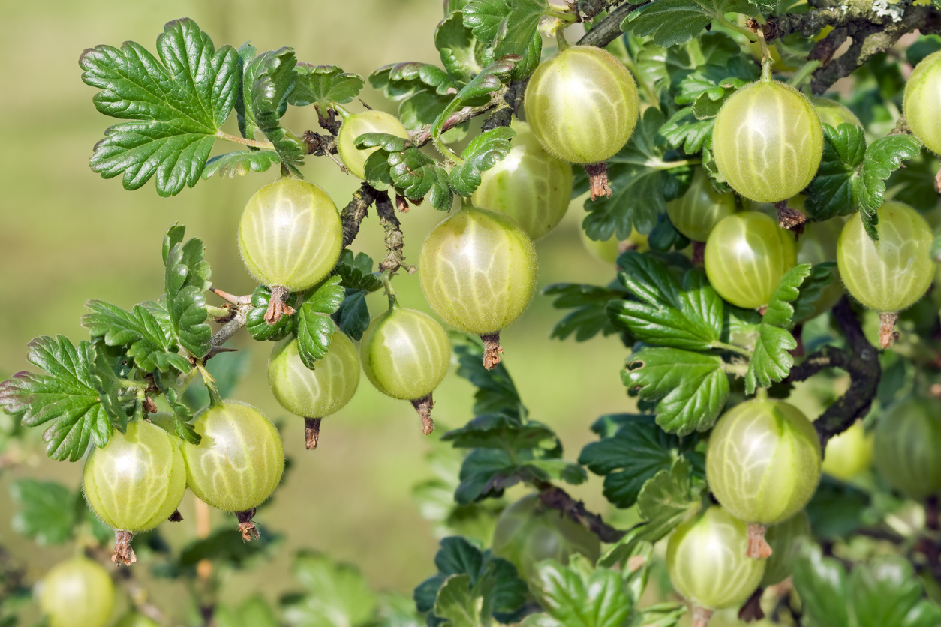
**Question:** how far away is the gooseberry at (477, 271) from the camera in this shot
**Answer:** 8.1 inches

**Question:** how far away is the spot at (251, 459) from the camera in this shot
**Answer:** 8.2 inches

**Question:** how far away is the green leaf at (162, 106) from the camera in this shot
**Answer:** 8.5 inches

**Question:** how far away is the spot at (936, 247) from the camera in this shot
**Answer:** 8.8 inches

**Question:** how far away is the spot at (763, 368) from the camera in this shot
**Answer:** 8.8 inches

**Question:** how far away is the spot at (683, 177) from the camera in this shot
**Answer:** 9.7 inches

